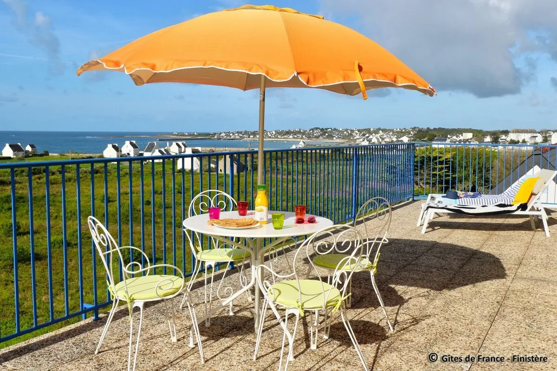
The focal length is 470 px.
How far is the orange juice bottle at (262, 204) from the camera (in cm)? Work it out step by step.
Endpoints: (262, 184), (262, 224)
Physical size: about 28.1 cm
Apparent size = 224 - 184 = 40 px
Distance from the camera = focal length * physical size / apparent size = 470 * 28.1 / 40 = 330.2 cm
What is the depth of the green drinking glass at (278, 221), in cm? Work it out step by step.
Endpoints: (277, 212), (277, 229)
Physical size: about 11.3 cm
Apparent size = 229 - 212 = 17 px
Distance from the camera = focal length * physical size / apparent size = 470 * 11.3 / 17 = 312.4 cm
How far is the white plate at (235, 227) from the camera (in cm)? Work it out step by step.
Endpoints: (212, 225), (260, 224)
Physical size: about 31.6 cm
Apparent size = sqrt((260 - 212)^2 + (225 - 224)^2) = 48 px
Distance from the camera = focal length * physical size / apparent size = 470 * 31.6 / 48 = 309.4 cm
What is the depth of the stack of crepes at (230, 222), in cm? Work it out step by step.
Endpoints: (209, 224), (258, 222)
Physical size: about 33.1 cm
Apparent size = sqrt((258 - 209)^2 + (224 - 222)^2) = 49 px
Distance from the camera = focal length * physical size / apparent size = 470 * 33.1 / 49 = 317.5 cm
